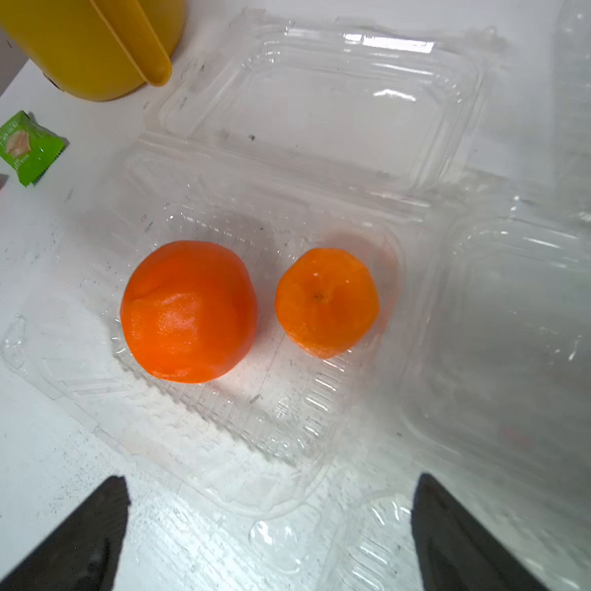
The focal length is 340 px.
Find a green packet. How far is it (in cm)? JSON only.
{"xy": [28, 147], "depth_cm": 32.8}
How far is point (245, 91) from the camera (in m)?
0.293
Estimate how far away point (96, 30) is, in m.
0.265
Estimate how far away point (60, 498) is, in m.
0.235
